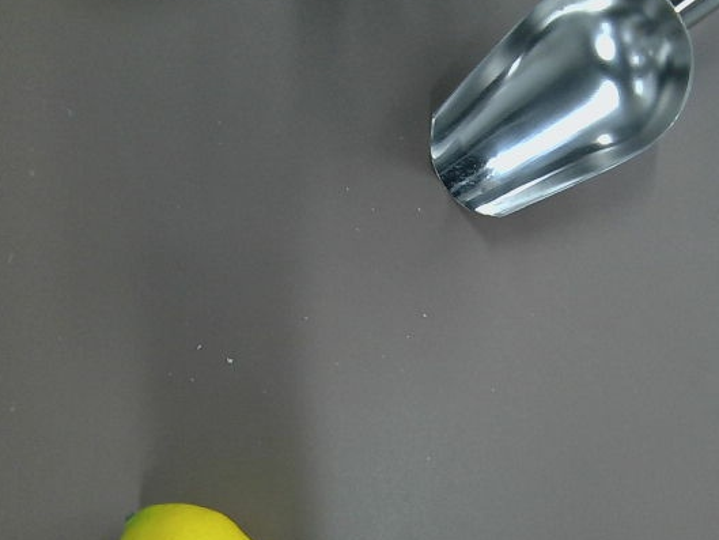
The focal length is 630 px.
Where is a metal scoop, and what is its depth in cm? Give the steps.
Location: (586, 79)
Edge pixels: (523, 20), (647, 144)
Apparent size = sqrt((647 - 523)^2 + (144 - 20)^2) = 175 px
Real size: about 9.4 cm
Depth = focal length * real size / apparent size = 630 * 9.4 / 175 = 33.8 cm
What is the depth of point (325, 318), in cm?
37.3
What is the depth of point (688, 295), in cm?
38.0
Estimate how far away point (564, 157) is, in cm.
34.9
